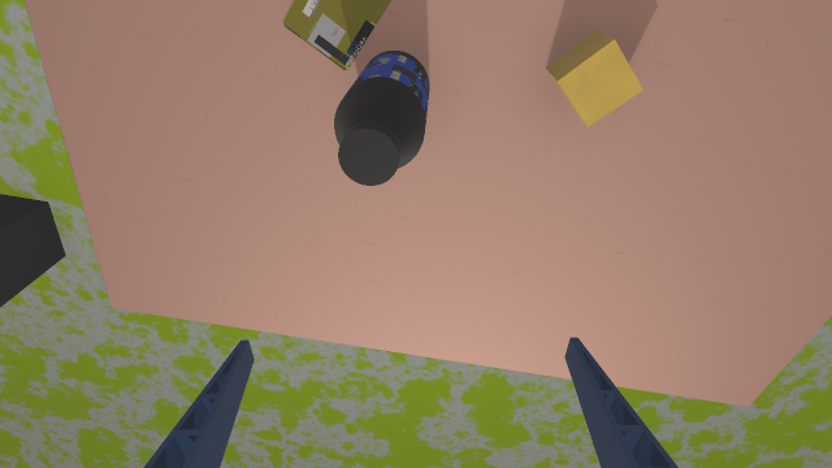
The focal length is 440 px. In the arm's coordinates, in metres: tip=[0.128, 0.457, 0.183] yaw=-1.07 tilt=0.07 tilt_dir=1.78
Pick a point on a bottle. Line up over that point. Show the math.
Bottle: at (382, 117)
Going straight down, the gripper lands at: (429, 122)
Offset right in the image ≈ -0.022 m
Offset up in the image ≈ 0.041 m
Image right, in the arm's axes = (cos(yaw), sin(yaw)) = (cos(-1.07), sin(-1.07)) = (0.480, -0.877)
Image up, in the arm's axes = (-sin(yaw), cos(yaw)) = (0.877, 0.480)
Move = offset right × image right + offset up × image up = -0.022 × (0.480, -0.877) + 0.041 × (0.877, 0.480) = (0.025, 0.039) m
Target = tip + move = (0.128, 0.457) + (0.025, 0.039) = (0.153, 0.496) m
Distance to move = √(0.025² + 0.039²) = 0.046 m
Lined up to begin with (within 0.02 m)? 0.046 ≥ 0.02, so no
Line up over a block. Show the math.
Block: at (594, 77)
Going straight down, the gripper lands at: (429, 122)
Offset right in the image ≈ 0.105 m
Offset up in the image ≈ 0.045 m
Image right, in the arm's axes = (cos(yaw), sin(yaw)) = (cos(-1.07), sin(-1.07)) = (0.480, -0.877)
Image up, in the arm's axes = (-sin(yaw), cos(yaw)) = (0.877, 0.480)
Move = offset right × image right + offset up × image up = 0.105 × (0.480, -0.877) + 0.045 × (0.877, 0.480) = (0.090, -0.070) m
Target = tip + move = (0.128, 0.457) + (0.090, -0.070) = (0.218, 0.387) m
Distance to move = √(0.090² + (-0.070)²) = 0.114 m
Lined up to begin with (within 0.02 m)? 0.114 ≥ 0.02, so no
